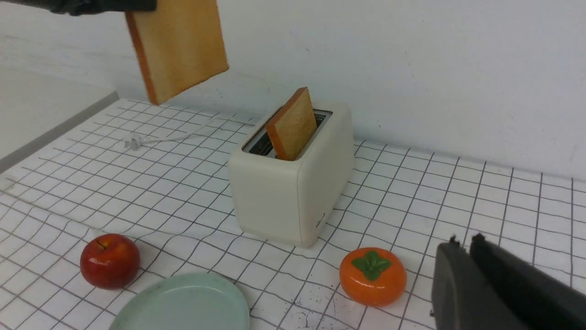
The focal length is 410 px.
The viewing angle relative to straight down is 55 degrees.
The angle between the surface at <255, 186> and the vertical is 0 degrees.
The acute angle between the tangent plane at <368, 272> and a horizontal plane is 8 degrees.
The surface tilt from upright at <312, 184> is 0 degrees.
